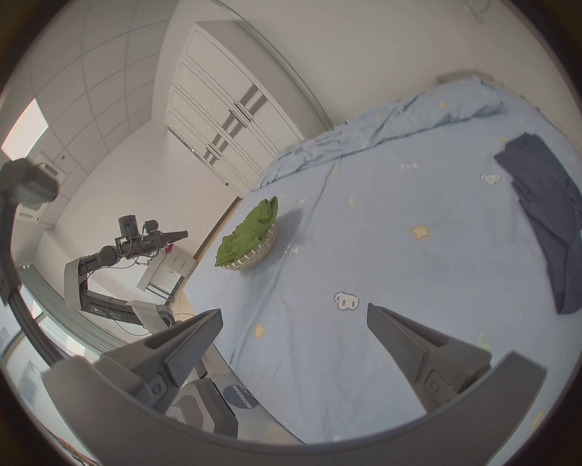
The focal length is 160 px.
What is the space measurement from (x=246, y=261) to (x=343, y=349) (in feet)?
1.185

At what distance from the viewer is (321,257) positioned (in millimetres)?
386

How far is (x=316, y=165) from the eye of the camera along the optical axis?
0.772m

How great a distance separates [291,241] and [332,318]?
279 millimetres

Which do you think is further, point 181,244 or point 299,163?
point 181,244

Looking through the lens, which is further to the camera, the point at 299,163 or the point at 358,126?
the point at 299,163

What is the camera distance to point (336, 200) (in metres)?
0.488

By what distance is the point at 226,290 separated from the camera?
56.8cm

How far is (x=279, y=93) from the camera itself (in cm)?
105.5

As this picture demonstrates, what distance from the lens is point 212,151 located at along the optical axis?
71.69 inches

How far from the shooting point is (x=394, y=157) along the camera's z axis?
43.1 cm

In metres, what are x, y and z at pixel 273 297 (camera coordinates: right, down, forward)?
(-0.045, 0.170, 0.398)

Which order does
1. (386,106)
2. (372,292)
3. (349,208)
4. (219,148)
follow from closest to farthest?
(372,292)
(349,208)
(386,106)
(219,148)

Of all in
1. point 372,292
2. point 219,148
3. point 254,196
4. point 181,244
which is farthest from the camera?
point 181,244

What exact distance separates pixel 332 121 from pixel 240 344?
193.5 centimetres

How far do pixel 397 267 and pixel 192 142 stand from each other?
102.48 inches

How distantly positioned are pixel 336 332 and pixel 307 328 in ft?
0.211

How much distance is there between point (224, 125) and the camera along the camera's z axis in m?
1.405

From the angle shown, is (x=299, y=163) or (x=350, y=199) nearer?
(x=350, y=199)

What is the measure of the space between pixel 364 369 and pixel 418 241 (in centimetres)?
24.2

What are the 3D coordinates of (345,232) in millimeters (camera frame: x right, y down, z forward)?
(140, -3, 385)

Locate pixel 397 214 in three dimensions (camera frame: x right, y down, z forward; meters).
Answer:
(0.244, -0.043, 0.314)

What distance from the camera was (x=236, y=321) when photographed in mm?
424
